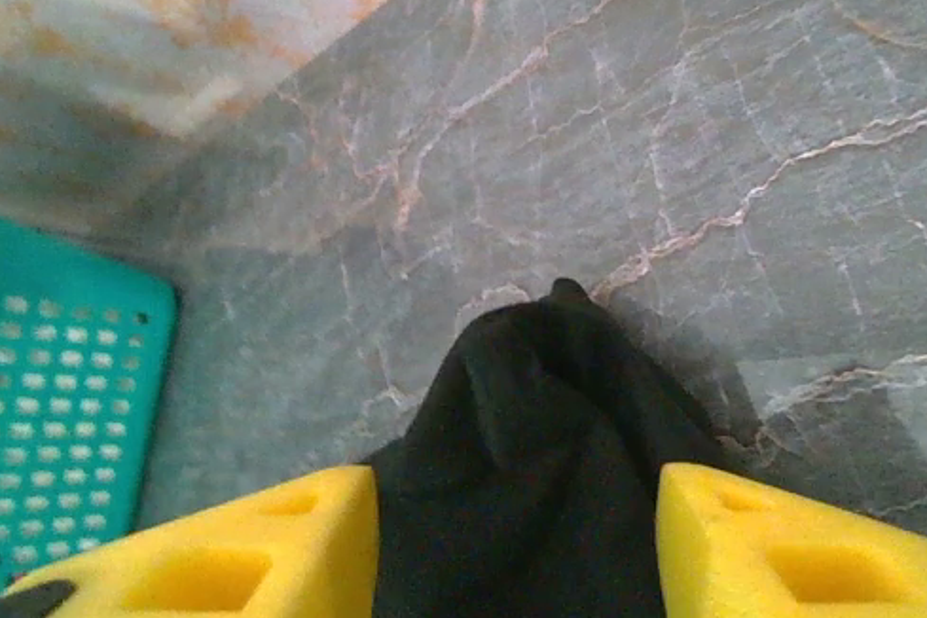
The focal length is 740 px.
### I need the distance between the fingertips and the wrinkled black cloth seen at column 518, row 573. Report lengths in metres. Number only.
0.039

